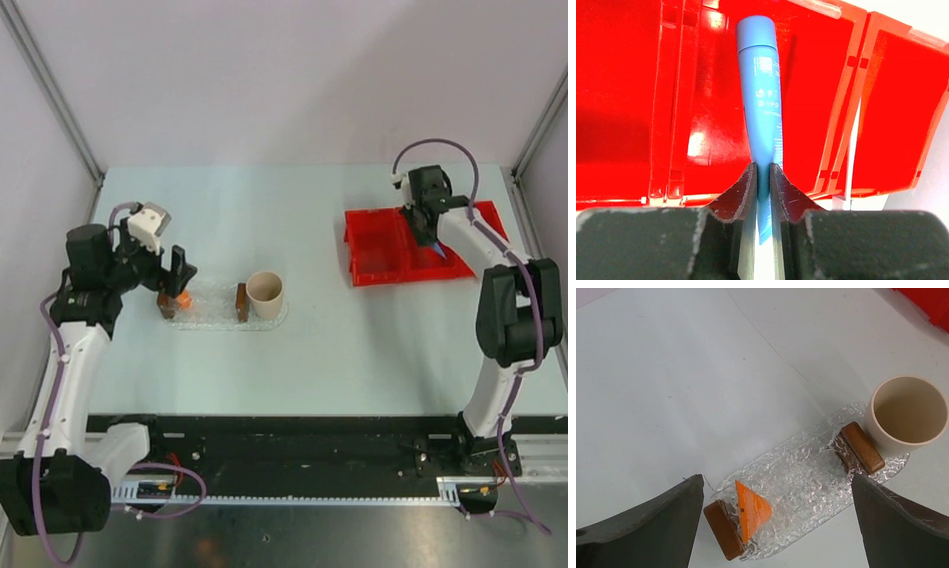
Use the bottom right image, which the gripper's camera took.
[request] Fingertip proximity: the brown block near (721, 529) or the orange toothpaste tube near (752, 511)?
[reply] Between the brown block near (721, 529) and the orange toothpaste tube near (752, 511), the end effector is closest to the orange toothpaste tube.
